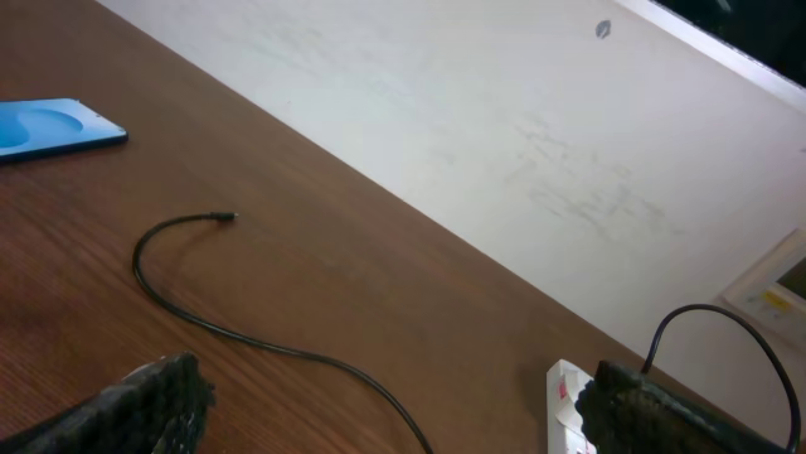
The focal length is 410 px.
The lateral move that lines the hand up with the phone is 314 mm to the left.
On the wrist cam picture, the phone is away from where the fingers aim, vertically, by 2 mm up.
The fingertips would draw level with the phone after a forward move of 290 mm.
